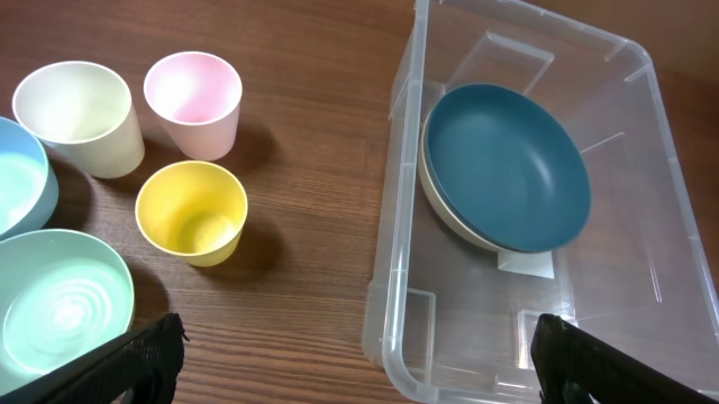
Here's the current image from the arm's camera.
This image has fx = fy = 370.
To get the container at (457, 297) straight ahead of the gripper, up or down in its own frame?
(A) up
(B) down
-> (B) down
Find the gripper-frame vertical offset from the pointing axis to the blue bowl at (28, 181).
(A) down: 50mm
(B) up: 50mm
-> (A) down: 50mm
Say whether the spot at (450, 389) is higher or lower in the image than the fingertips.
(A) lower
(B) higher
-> (A) lower
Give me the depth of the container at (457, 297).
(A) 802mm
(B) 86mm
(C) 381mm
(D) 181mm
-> (C) 381mm
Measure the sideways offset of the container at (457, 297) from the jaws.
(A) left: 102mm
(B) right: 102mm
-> (B) right: 102mm
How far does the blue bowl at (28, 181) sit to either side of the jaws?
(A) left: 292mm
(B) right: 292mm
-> (A) left: 292mm
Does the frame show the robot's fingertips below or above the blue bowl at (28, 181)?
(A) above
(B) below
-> (B) below
